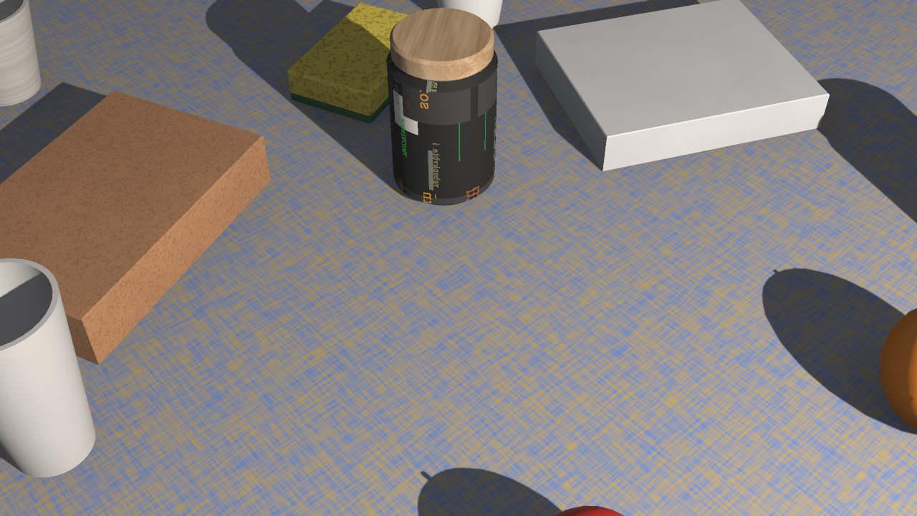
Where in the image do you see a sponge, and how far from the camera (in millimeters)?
(348, 66), 800 millimeters

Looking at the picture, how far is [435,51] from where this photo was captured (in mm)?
650

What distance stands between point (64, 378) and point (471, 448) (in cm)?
22.0

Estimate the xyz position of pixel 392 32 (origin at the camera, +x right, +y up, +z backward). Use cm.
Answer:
(-4.2, 14.5, -66.5)

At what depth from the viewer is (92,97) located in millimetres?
820

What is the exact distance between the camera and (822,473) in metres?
0.567

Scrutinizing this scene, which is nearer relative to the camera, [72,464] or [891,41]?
[72,464]

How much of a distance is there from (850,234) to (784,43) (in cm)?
23.7

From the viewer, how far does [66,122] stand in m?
0.797

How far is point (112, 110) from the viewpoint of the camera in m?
0.738

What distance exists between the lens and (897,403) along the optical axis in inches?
22.27

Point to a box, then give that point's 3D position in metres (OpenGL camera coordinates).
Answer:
[677,82], at (0.165, 0.132, -0.777)

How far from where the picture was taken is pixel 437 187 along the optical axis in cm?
70.7

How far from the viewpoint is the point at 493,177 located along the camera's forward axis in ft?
2.423

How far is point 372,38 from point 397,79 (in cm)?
18.0

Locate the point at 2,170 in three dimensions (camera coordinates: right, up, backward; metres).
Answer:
(-0.334, 0.064, -0.756)

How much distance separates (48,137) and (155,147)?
129 mm

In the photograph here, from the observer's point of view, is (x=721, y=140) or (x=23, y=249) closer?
(x=23, y=249)

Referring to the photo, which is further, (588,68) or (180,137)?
(588,68)
